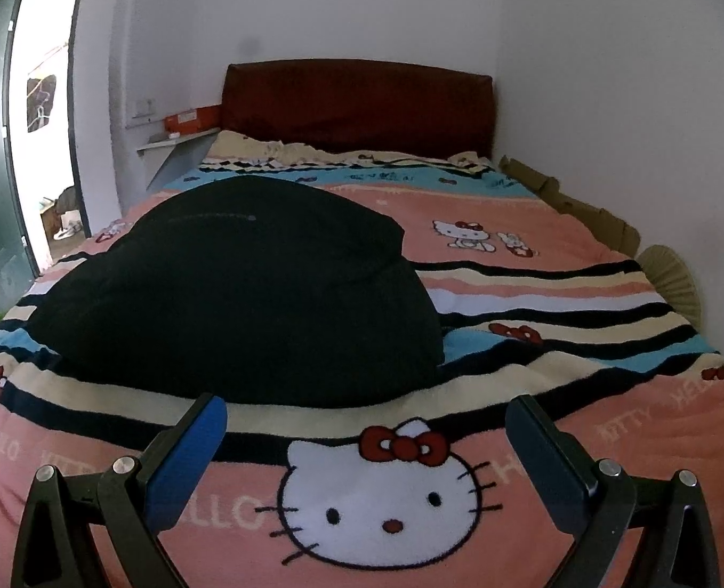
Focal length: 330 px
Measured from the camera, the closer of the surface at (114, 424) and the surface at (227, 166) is the surface at (114, 424).
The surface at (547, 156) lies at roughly 41.9 in from the camera.
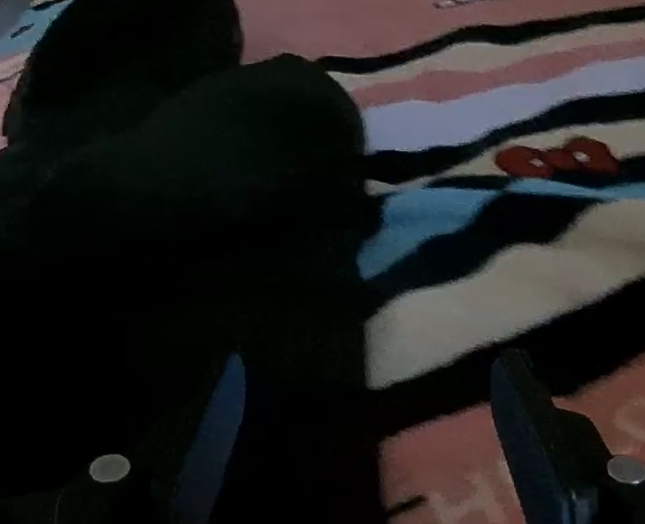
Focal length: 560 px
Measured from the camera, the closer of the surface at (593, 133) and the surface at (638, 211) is the surface at (638, 211).
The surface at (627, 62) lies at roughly 15.2 in from the camera.
